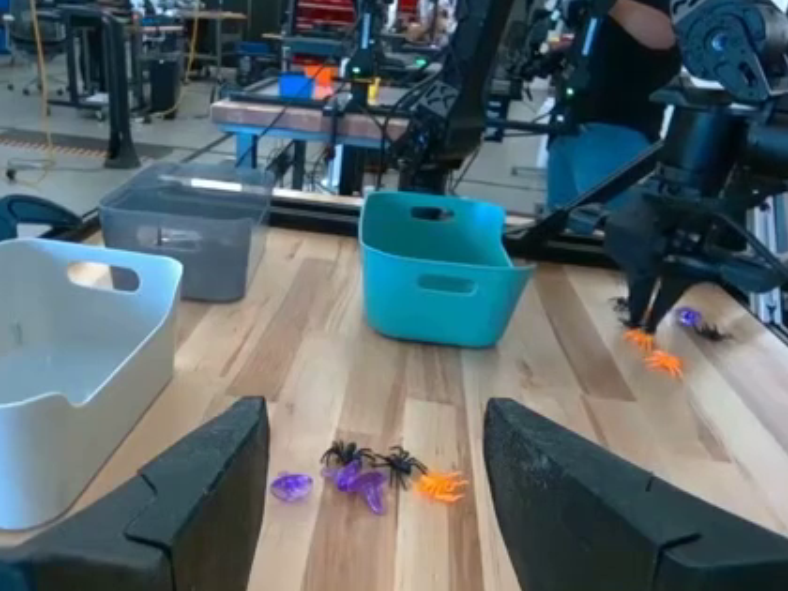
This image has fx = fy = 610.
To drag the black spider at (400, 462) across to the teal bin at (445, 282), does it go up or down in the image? up
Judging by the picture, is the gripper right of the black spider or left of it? left
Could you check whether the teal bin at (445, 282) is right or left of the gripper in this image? right
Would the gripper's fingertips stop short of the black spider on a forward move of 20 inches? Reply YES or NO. NO
